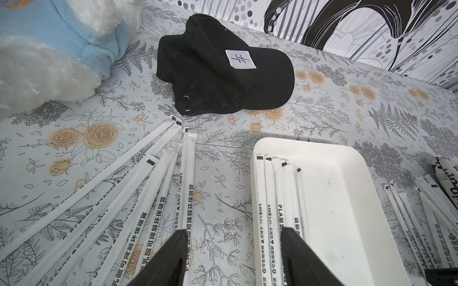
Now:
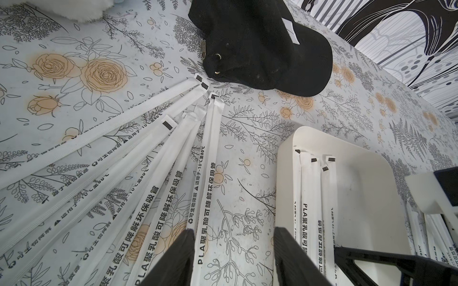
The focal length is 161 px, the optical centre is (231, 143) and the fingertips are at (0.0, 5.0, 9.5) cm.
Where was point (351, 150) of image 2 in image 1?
[318, 148]
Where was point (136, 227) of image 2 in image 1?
[131, 247]
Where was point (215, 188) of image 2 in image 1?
[195, 205]
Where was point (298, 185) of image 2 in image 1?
[271, 189]
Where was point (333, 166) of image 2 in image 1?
[305, 166]
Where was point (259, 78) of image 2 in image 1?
[225, 105]
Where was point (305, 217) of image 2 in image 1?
[281, 217]
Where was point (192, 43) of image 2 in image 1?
[167, 91]
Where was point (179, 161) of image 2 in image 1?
[162, 188]
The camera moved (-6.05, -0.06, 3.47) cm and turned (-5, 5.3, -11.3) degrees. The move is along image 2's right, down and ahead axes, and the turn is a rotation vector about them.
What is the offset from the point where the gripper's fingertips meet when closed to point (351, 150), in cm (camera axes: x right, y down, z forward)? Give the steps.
Match in image 1: (318, 148)
Lens distortion: small
With the camera's turn undone = (318, 148) rotated by (5, -5.3, 11.3) degrees = (298, 149)
Shift in x = 298 - 351 = -53 px
Pixels from centre = 298 - 231 = 67 px
Depth = (focal length * move right - pixels from centre * move ahead) / shift = (161 * (-6.05) - 67 * 3.47) / (-53) = (-974.05 - 232.49) / (-53) = -1206.54 / (-53) = 22.8 cm
Right of the camera = (x - centre x) * depth / focal length = (351 - 231) * 22.8 / 161 = 17.0 cm
Down from the camera = (y - centre y) * depth / focal length = (150 - 143) * 22.8 / 161 = 1.0 cm
From the fingertips = (right, down, depth) - fingertips = (17.0, 1.0, 22.8) - (0.0, 5.0, 9.5) = (17.0, -4.0, 13.3) cm
Between the fingers? no
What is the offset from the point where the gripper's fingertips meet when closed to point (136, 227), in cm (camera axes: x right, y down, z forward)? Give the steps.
Match in image 1: (131, 247)
Lens distortion: small
With the camera's turn undone = (131, 247) rotated by (5, -5.3, 11.3) degrees = (97, 211)
Shift in x = 97 - 136 = -39 px
Pixels from centre = 97 - 231 = -134 px
Depth = (focal length * move right - pixels from centre * move ahead) / shift = (161 * (-6.05) - (-134) * 3.47) / (-39) = (-974.05 - (-464.98)) / (-39) = -509.07 / (-39) = 13.1 cm
Right of the camera ≈ -7.7 cm
Down from the camera ≈ 6.4 cm
From the fingertips = (right, down, depth) - fingertips = (-7.7, 6.4, 13.1) - (0.0, 5.0, 9.5) = (-7.7, 1.4, 3.6) cm
Between the fingers? no
